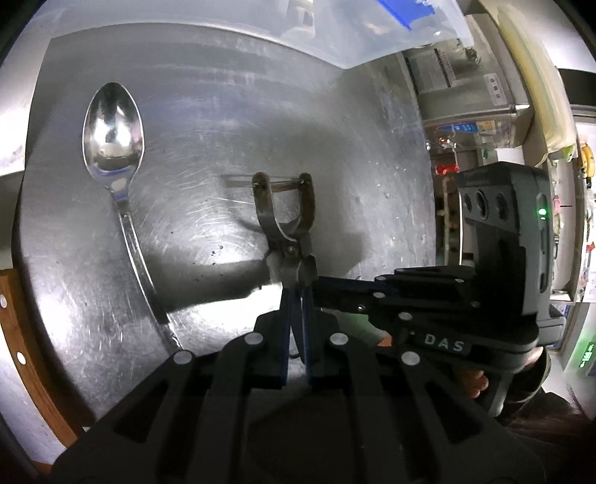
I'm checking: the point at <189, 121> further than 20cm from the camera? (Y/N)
N

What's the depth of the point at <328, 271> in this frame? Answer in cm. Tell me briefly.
Estimated at 16.6cm.

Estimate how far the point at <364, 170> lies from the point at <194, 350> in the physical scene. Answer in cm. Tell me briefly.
Best guess: 18.9cm.

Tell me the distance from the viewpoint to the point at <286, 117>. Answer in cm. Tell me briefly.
13.9cm from the camera.

